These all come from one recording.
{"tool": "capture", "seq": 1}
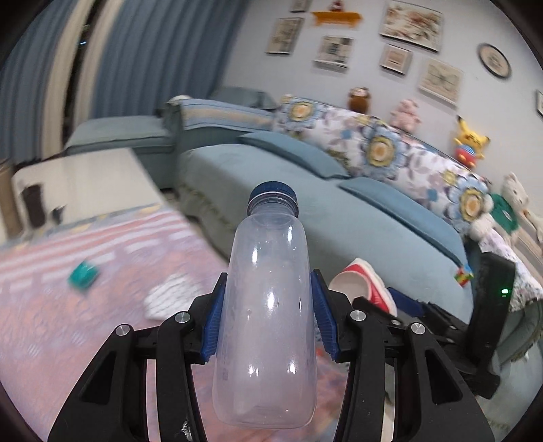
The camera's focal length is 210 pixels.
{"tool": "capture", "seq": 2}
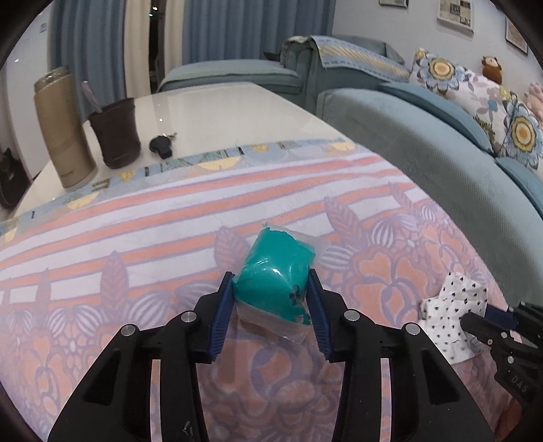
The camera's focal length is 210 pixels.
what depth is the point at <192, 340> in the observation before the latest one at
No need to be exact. It's 3 inches away.
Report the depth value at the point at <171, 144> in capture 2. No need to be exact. Depth: 11 inches.
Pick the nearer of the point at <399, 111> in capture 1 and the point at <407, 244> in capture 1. It's the point at <407, 244> in capture 1.
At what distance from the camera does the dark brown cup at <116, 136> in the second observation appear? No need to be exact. That's 8 inches.
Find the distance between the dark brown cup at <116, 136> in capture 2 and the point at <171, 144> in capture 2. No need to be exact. Around 4 inches.
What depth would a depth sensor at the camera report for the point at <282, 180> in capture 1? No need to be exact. That's 31 inches.
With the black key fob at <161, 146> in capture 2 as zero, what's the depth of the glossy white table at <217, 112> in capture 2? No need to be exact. Around 5 inches deeper.
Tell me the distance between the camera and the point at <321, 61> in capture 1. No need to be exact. Looks like 48 inches.
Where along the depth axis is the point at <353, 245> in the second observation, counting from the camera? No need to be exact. Estimated at 6 inches.
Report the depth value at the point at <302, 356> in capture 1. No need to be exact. I'd estimate 3 inches.
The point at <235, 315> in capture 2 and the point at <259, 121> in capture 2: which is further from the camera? My answer is the point at <259, 121> in capture 2.
